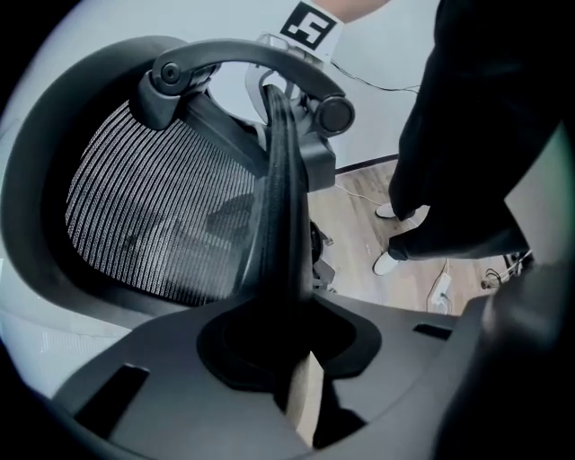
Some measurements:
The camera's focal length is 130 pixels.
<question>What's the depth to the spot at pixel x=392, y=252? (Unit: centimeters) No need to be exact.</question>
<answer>Roughly 76 cm.</answer>
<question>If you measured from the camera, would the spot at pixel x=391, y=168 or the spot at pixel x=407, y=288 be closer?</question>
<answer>The spot at pixel x=407, y=288 is closest.</answer>
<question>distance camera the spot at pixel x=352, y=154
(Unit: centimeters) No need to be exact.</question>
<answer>Close to 103 cm.</answer>
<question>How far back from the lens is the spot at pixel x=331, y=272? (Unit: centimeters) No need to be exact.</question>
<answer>It's about 56 cm away.</answer>
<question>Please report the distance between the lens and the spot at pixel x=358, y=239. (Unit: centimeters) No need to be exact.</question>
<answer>The spot at pixel x=358, y=239 sits about 96 cm away.</answer>
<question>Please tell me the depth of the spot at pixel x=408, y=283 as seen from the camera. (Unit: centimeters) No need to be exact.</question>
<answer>The depth is 72 cm.</answer>
